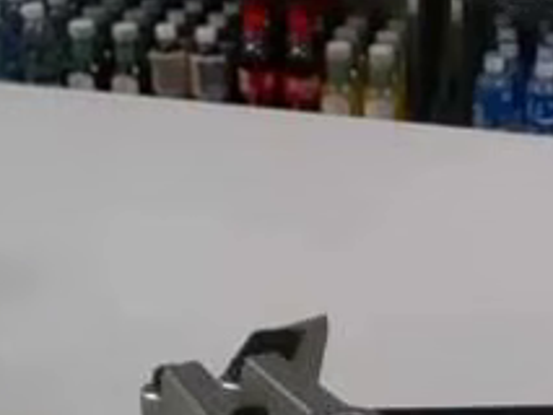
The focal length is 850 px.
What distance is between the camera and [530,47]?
4.586 ft

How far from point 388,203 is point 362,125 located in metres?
0.111

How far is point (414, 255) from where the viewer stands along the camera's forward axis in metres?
0.494

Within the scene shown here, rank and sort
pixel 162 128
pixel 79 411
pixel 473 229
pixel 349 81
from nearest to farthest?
1. pixel 79 411
2. pixel 473 229
3. pixel 162 128
4. pixel 349 81

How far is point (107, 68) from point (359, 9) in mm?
440

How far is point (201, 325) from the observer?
45.5cm

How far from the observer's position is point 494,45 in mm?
1397

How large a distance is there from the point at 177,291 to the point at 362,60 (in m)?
0.979

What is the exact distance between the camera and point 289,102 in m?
1.426

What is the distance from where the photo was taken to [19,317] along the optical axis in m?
0.473

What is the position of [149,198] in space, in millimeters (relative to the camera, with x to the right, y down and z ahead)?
(-75, -7, 562)

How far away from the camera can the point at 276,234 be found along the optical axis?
0.521 m

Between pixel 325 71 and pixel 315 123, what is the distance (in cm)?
78.4

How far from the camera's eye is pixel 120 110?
2.172 ft

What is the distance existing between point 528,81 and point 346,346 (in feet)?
3.255

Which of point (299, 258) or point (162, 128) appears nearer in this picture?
point (299, 258)

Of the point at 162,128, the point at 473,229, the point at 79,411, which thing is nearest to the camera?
the point at 79,411

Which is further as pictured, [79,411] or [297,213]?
[297,213]

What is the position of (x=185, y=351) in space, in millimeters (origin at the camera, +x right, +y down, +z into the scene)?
(-41, 69, 441)

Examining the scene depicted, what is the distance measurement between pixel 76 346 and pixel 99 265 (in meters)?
0.064

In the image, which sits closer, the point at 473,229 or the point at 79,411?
the point at 79,411

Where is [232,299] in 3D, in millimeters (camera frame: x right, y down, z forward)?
(-21, 48, 471)

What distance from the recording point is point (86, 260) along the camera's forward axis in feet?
1.672
